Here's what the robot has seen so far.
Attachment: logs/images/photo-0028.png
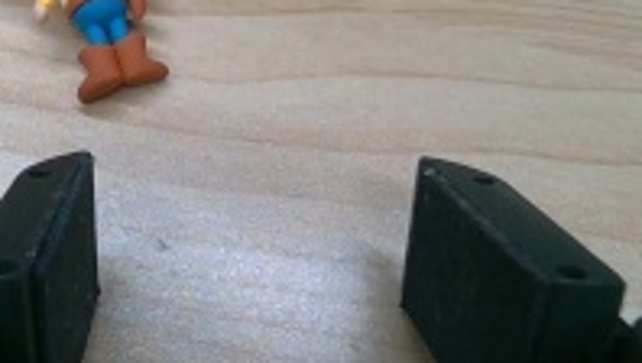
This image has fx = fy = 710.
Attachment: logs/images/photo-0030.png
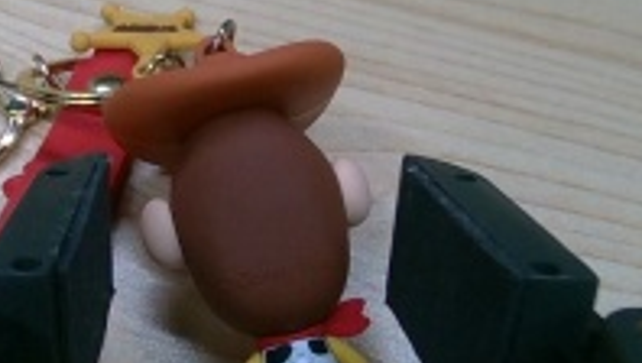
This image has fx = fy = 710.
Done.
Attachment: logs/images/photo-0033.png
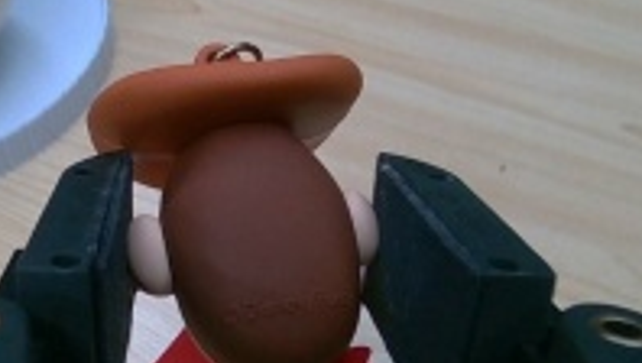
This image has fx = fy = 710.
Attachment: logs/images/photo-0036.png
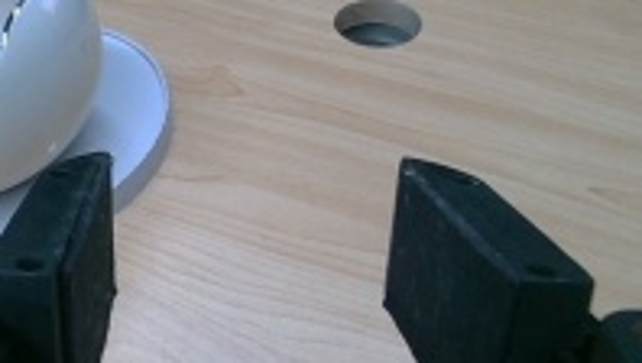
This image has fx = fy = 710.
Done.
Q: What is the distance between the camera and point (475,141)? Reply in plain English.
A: Maybe 353mm.
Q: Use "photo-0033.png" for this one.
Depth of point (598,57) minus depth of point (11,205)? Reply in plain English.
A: Around 76mm, I think.
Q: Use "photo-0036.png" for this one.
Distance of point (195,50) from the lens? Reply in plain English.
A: Around 401mm.
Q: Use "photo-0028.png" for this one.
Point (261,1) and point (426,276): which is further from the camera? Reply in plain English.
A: My answer is point (261,1).
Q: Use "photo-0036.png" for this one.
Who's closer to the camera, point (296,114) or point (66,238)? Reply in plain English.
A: Point (66,238), I think.
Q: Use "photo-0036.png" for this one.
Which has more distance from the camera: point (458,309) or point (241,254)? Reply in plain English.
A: Point (241,254) sits farther back.
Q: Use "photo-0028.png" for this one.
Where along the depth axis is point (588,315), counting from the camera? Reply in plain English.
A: That's 71mm.
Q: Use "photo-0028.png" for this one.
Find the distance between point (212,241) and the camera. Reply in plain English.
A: The depth is 112mm.
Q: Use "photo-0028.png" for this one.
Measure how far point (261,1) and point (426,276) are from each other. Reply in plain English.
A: About 71mm, straight-line.
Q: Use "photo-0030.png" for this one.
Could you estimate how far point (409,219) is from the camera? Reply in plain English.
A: Roughly 97mm.
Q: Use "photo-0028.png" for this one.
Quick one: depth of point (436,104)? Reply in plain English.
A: The depth is 133mm.
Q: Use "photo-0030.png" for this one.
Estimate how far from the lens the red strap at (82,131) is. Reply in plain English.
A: Looks like 126mm.
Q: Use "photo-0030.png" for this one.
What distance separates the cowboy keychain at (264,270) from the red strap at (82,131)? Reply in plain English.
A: About 50mm, straight-line.
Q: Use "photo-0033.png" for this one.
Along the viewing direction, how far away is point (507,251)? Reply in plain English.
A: 82mm, roughly.
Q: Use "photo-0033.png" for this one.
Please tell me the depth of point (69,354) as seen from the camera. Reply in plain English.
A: Roughly 73mm from the viewpoint.
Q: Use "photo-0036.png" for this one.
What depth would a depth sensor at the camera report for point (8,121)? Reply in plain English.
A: Its depth is about 249mm.
